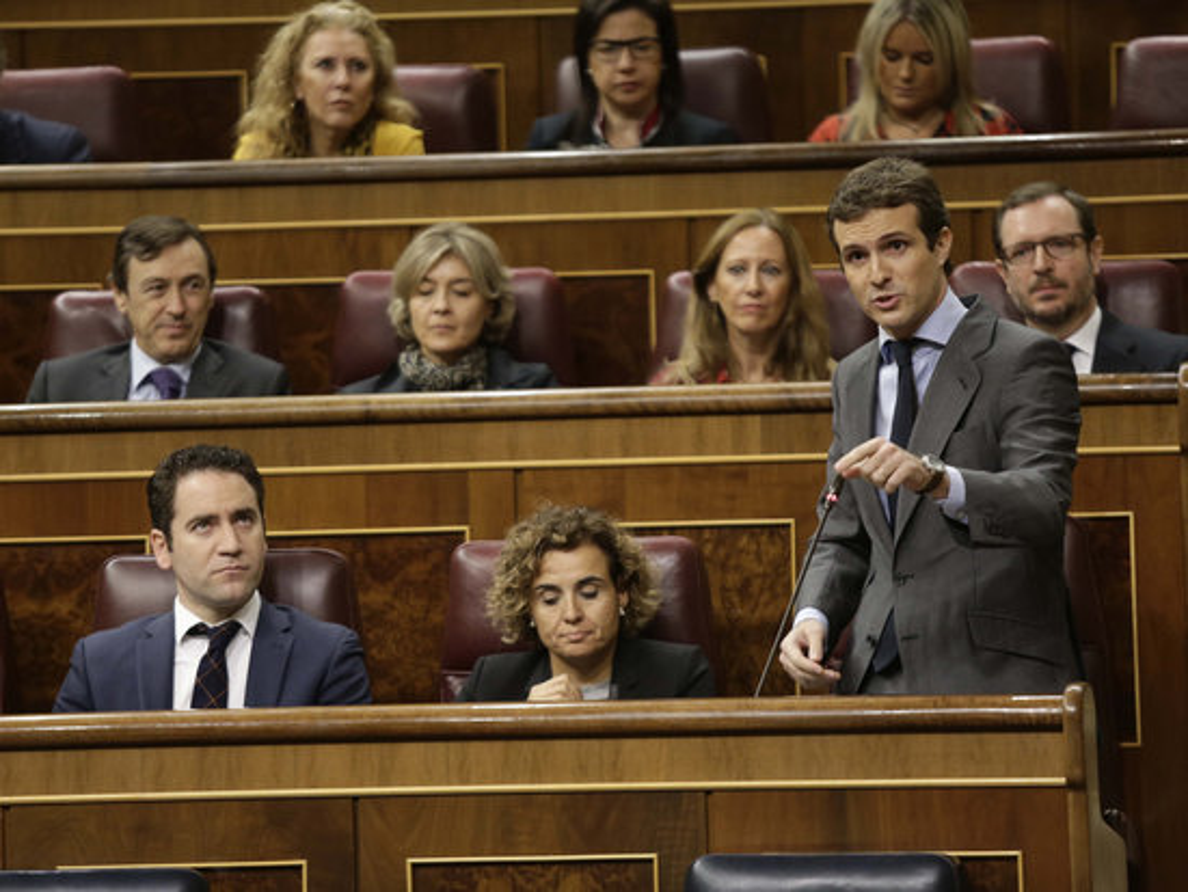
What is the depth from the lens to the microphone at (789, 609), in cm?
1364.5
